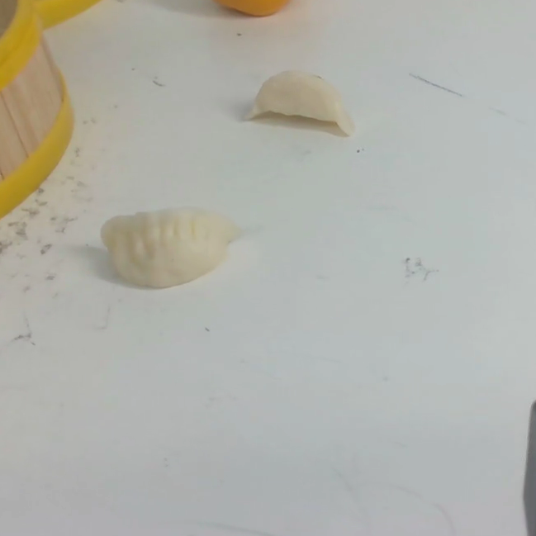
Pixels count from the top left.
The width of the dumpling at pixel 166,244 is 1.3 in.
